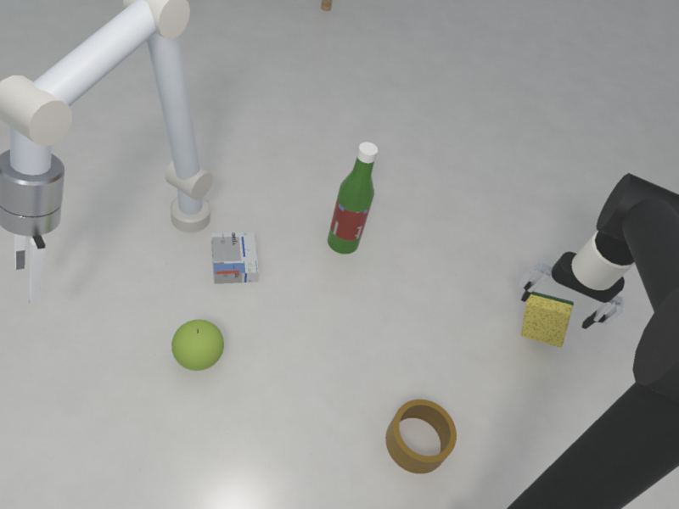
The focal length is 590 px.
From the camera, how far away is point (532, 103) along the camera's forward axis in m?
1.504

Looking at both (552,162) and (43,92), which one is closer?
(43,92)

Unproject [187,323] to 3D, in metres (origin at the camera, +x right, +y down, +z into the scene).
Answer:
(-0.224, 0.102, 0.872)

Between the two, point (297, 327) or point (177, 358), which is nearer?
point (177, 358)

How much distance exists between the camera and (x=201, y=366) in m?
0.862

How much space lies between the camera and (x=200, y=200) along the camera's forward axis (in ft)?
3.380

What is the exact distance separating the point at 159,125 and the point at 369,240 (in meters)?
0.501

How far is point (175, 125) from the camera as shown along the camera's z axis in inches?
34.01

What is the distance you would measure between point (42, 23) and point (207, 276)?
0.819 meters

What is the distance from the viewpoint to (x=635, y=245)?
0.612 metres

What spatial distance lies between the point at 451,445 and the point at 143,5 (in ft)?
2.302

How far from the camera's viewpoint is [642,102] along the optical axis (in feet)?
5.242

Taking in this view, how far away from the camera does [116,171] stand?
3.673ft

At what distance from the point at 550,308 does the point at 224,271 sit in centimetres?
53.2

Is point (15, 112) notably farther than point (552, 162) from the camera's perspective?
No

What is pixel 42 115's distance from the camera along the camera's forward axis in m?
0.607

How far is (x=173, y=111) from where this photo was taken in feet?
2.761

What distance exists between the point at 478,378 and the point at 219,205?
0.559 m

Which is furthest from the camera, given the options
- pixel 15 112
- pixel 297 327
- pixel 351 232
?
pixel 351 232

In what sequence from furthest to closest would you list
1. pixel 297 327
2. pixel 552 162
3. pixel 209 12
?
pixel 209 12 → pixel 552 162 → pixel 297 327

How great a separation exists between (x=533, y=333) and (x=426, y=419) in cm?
25.6

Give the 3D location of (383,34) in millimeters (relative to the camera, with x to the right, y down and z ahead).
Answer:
(118, -592, 1588)

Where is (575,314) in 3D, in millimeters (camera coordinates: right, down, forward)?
(437, 111, 1093)
